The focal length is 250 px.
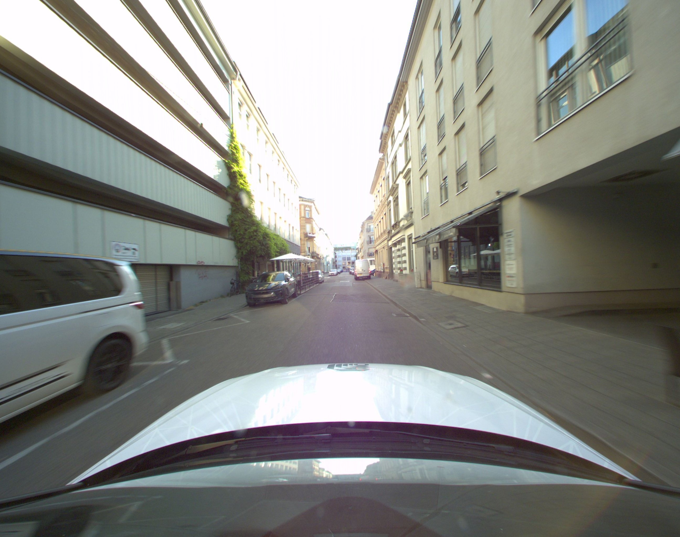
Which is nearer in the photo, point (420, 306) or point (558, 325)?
point (558, 325)

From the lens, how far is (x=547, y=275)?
6527mm

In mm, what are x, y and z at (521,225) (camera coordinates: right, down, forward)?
(4546, -1062, 6554)

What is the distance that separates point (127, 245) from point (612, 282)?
14.1 m

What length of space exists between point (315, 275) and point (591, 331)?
65.2ft

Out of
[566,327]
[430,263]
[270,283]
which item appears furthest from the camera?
[430,263]

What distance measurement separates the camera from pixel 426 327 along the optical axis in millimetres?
6973

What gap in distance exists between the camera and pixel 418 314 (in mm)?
8215

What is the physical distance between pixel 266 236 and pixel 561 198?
15.6 meters

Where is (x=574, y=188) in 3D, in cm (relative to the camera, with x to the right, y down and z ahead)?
(589, -197, 653)

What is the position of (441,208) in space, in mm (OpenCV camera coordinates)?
(4512, -2717, 11910)

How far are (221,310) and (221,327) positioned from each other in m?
4.13

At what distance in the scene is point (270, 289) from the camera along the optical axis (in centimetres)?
1136

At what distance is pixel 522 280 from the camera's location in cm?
656

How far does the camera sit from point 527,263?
21.4ft

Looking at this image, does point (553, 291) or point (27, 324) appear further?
point (553, 291)

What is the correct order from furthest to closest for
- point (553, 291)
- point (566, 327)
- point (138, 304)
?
point (553, 291)
point (566, 327)
point (138, 304)

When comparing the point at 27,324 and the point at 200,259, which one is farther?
the point at 200,259

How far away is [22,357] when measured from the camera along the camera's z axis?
8.24 ft

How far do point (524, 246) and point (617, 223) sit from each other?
2.43 meters

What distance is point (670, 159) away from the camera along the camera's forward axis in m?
2.49

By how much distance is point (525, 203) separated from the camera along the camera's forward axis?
257 inches

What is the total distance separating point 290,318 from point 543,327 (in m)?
6.67
